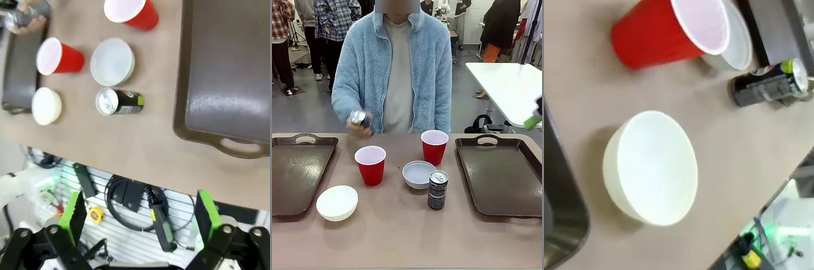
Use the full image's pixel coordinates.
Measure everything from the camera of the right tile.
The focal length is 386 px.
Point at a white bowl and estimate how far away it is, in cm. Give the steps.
Position in the image: (651, 167)
Opposite edges: (649, 111), (649, 224)
Size in pixels = 224 − 111 = 113 px
Real size ≈ 10.9 cm
Distance = focal length × real size / size in pixels = 386 × 10.9 / 113 = 37.2 cm
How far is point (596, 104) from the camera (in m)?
0.383
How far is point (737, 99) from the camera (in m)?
0.597
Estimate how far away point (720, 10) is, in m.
0.408
